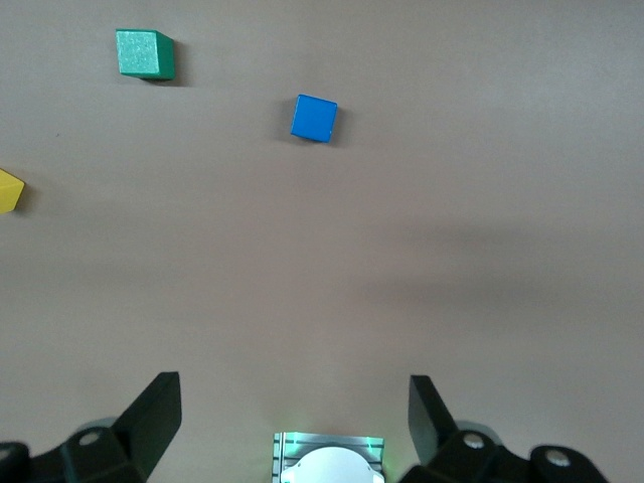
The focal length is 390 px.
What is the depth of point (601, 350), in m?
0.644
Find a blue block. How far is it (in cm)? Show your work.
Location: (314, 116)
Edges: (294, 113), (333, 123)
Size in pixels = sqrt((333 - 294)^2 + (123 - 113)^2) = 40 px
True size ≈ 5.0 cm
Depth = focal length * true size / size in pixels = 390 * 5.0 / 40 = 48.8 cm
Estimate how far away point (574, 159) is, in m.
0.550
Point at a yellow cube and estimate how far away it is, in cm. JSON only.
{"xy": [12, 186], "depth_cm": 53.0}
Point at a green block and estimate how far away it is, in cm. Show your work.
Location: (146, 52)
Edges: (118, 54), (173, 54)
Size in pixels = 173 - 118 = 55 px
True size ≈ 6.5 cm
Depth = focal length * true size / size in pixels = 390 * 6.5 / 55 = 46.1 cm
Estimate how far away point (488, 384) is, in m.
0.663
